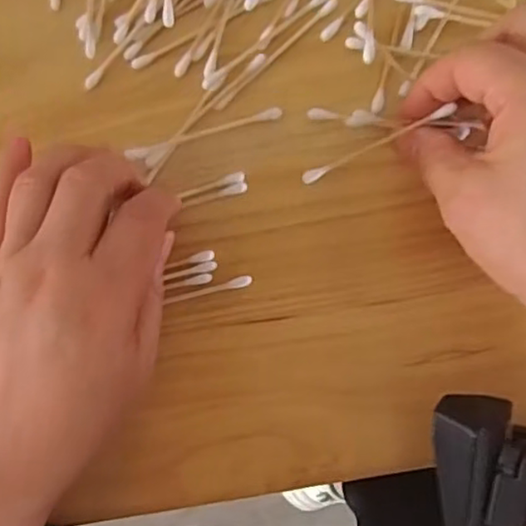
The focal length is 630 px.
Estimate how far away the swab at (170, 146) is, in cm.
29.3
